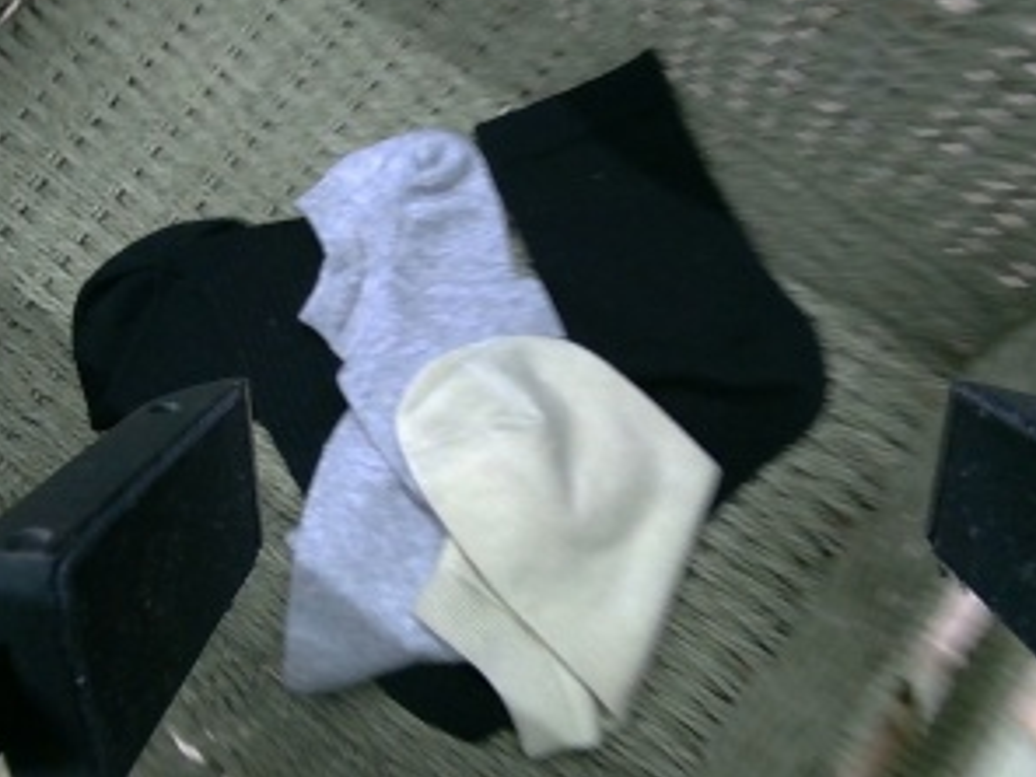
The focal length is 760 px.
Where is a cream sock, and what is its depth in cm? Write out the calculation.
Location: (558, 484)
Endpoints: (471, 663), (594, 357)
Size in pixels = √((594 - 471)² + (663 - 357)²) = 330 px
True size ≈ 10.0 cm
Depth = focal length · true size / size in pixels = 760 · 10.0 / 330 = 23.0 cm
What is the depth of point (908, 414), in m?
0.26
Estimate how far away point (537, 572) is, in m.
0.23
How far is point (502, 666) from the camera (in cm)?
22.6
